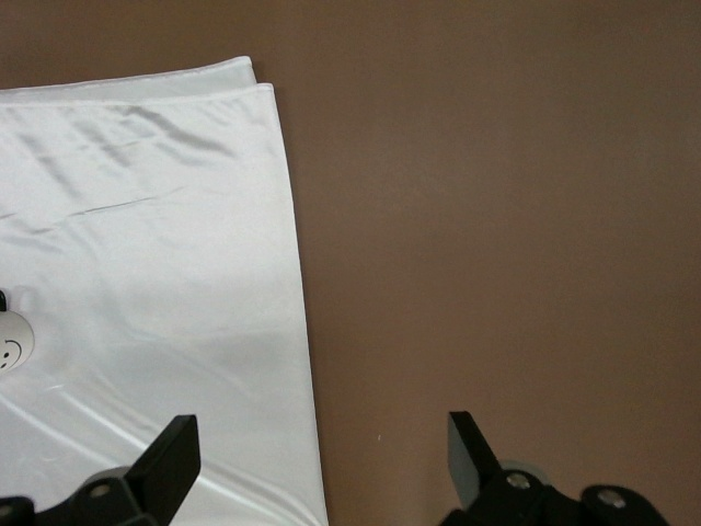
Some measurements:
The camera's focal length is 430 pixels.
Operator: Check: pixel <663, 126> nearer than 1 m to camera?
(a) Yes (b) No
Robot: a
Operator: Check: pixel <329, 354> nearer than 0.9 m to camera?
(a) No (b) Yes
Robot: b
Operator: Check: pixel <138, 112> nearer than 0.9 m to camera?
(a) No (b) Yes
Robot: b
